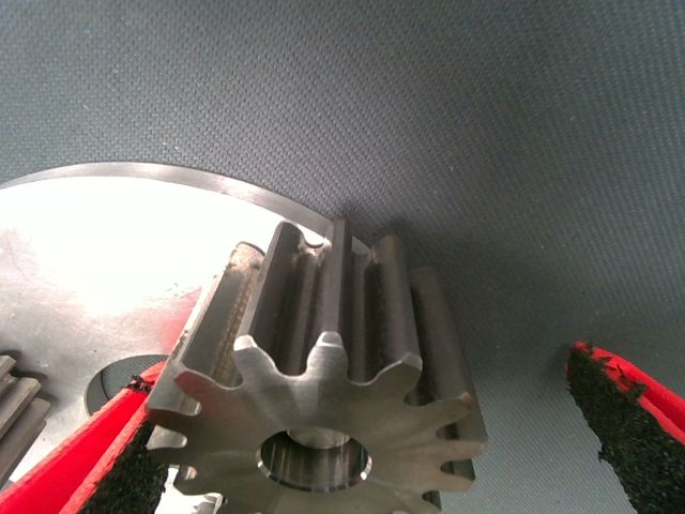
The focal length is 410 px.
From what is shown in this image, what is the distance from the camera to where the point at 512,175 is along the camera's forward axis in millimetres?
76

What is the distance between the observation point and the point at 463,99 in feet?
0.23

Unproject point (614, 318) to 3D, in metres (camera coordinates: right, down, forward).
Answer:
(0.062, 0.016, 0.095)

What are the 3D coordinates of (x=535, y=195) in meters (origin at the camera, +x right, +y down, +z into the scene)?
(0.036, -0.011, 0.078)

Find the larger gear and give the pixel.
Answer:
(353, 322)

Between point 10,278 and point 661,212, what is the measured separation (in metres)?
0.13

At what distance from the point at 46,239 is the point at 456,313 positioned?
0.09 m

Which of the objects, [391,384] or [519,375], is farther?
[519,375]

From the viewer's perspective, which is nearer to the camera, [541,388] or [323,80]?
[323,80]

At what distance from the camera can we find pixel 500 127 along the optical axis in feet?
0.23

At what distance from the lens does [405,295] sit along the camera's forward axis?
63 mm

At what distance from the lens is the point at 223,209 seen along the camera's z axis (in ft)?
0.24

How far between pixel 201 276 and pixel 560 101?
0.07 metres

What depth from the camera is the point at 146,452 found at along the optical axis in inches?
2.66

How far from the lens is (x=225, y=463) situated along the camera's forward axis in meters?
0.06

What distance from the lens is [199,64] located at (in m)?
0.07

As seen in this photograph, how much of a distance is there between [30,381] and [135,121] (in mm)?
69

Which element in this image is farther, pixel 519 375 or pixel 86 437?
pixel 519 375
